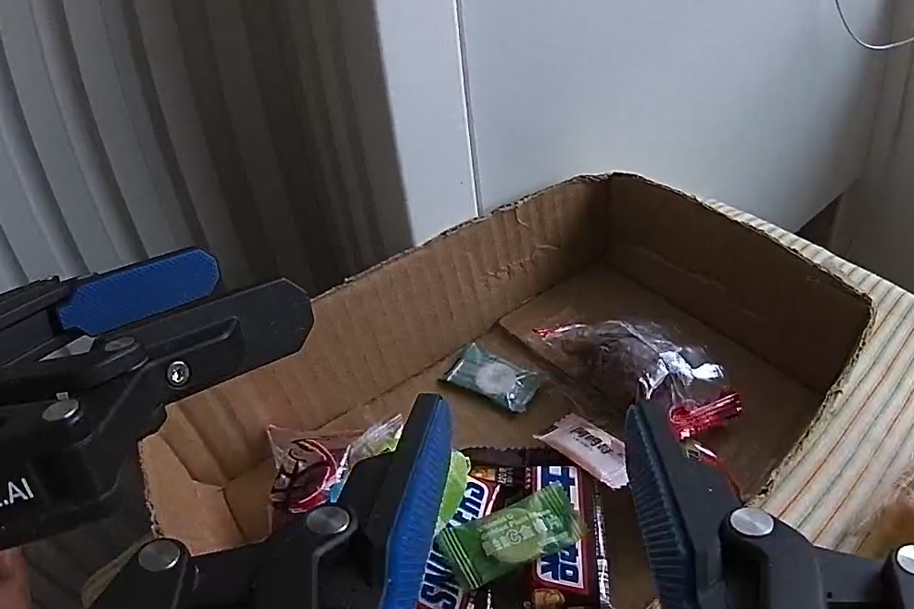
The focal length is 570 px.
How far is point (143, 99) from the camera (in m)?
0.249
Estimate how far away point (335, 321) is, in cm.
22.6
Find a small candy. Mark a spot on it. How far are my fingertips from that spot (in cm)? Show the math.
Where the fingertips would meet: at (536, 425), depth ~ 12.9 cm
Small candy: at (511, 386), depth ~ 25.2 cm
Forward = object depth - fingertip depth = 25.2 - 12.9 = 12.3 cm
Right of the fingertips ~ -1.0 cm
Down from the fingertips ~ 1.6 cm
Total distance = sqrt(forward**2 + right**2 + down**2) = sqrt(12.3**2 + (-1.0)**2 + 1.6**2) = 12.4 cm
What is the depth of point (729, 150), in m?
0.410
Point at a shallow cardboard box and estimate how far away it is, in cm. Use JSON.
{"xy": [588, 248], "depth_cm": 31.4}
